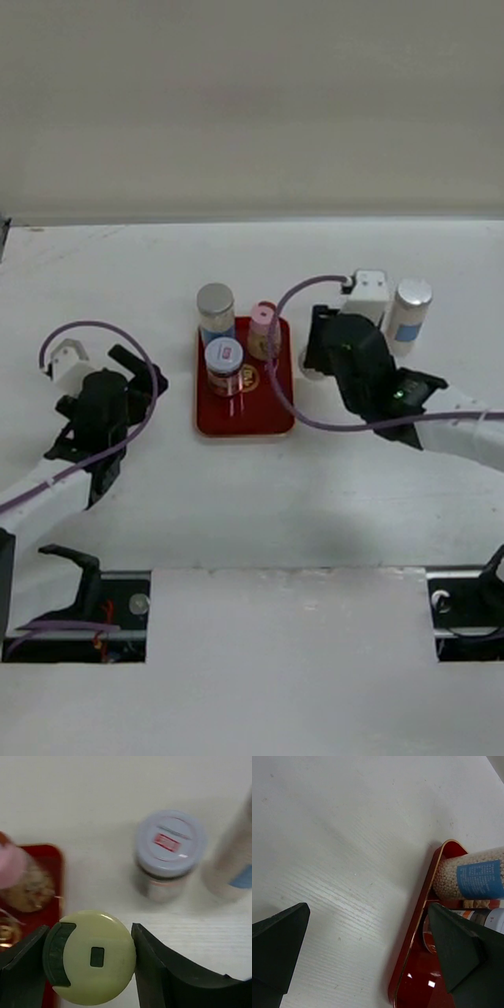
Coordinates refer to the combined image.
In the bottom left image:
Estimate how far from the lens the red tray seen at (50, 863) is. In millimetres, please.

The camera is 335 mm from the red tray seen at (50, 863).

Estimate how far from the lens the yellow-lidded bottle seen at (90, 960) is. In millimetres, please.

The camera is 122 mm from the yellow-lidded bottle seen at (90, 960).

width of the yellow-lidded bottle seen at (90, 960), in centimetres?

I'd put it at 4.5 cm.

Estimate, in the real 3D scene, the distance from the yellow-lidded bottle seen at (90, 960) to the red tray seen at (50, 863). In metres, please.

Close to 0.234 m.

